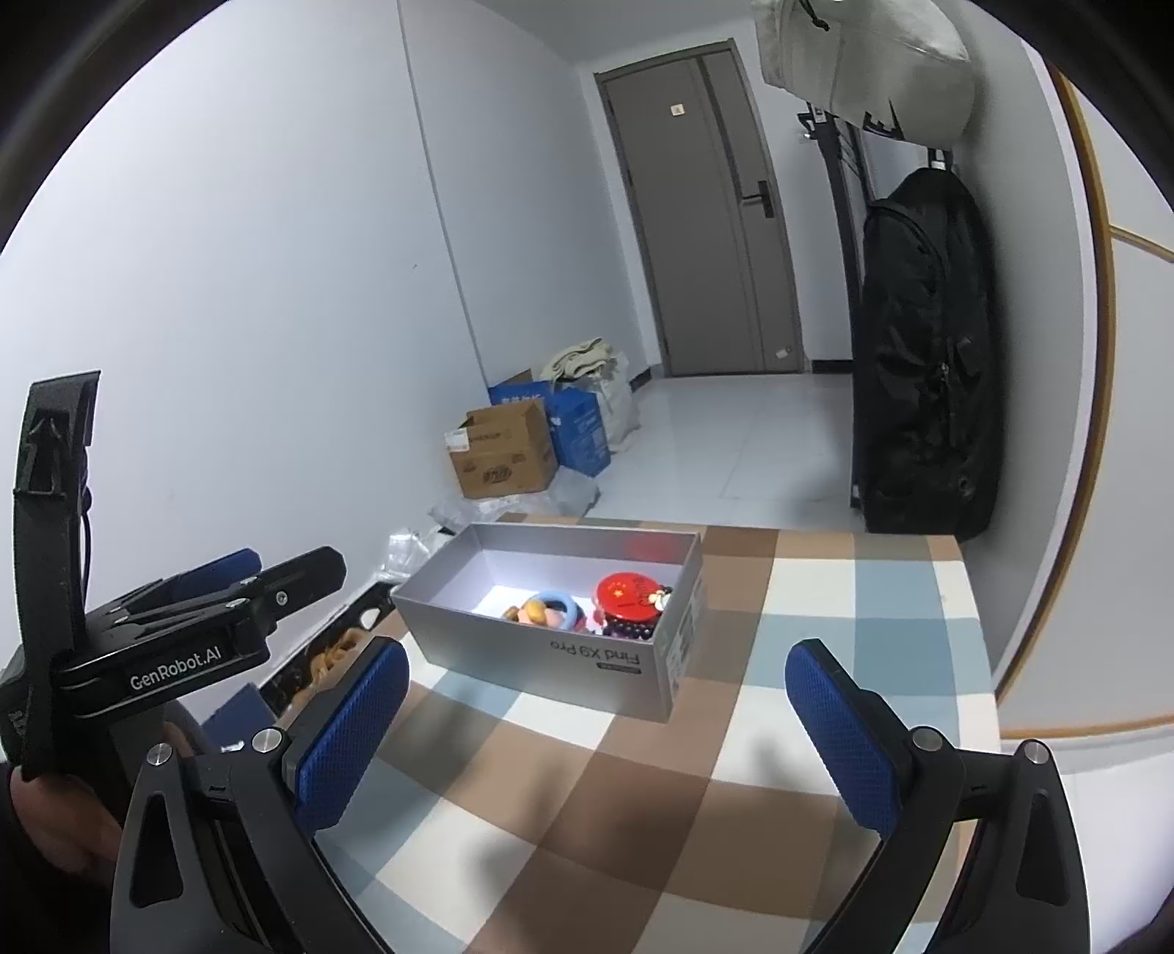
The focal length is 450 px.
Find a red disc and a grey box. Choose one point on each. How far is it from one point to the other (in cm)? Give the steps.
Red disc: at (625, 594), depth: about 27.1 cm
Grey box: at (609, 674), depth: about 21.6 cm
Gap in the image plane: about 3.2 cm
Depth gap = 27.1 - 21.6 = 5.5 cm
Distance = sqrt(gap in the image plane^2 + depth gap^2) = sqrt(3.2^2 + 5.5^2) = 6.4 cm
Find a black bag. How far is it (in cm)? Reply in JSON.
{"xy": [927, 365], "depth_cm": 33.8}
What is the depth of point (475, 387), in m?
1.40
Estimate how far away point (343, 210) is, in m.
0.85
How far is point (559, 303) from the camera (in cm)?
178.5
